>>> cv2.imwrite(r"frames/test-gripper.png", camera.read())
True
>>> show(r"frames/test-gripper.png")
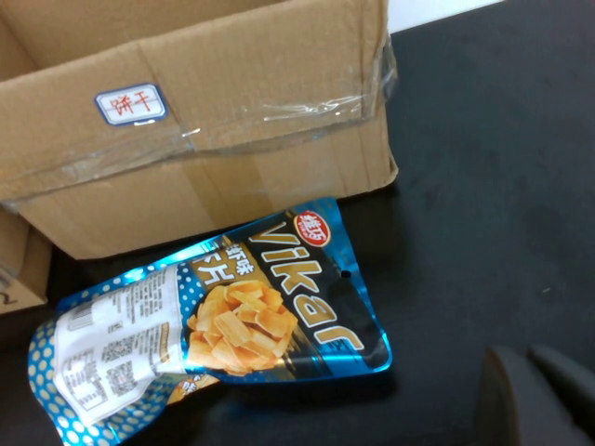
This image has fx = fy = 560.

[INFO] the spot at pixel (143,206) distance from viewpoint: 43.3 centimeters
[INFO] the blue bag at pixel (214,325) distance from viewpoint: 36.8 centimeters
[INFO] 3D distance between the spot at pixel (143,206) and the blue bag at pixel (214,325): 12.1 centimeters
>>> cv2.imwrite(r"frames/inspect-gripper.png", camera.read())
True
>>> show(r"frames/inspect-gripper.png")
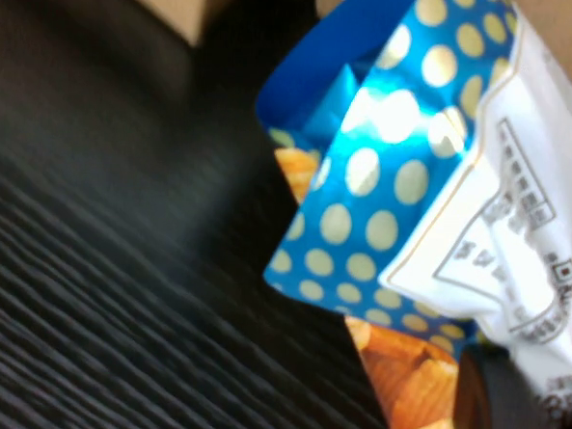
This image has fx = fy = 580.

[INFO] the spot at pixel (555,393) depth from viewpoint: 10.0 centimeters
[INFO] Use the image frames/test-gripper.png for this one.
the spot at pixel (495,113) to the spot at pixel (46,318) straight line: 40.6 centimeters
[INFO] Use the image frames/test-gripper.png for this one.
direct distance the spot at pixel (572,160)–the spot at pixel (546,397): 40.0 centimeters
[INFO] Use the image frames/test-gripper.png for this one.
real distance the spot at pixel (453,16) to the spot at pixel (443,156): 18.6 centimeters
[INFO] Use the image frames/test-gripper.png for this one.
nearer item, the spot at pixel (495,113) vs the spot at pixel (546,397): The spot at pixel (546,397)
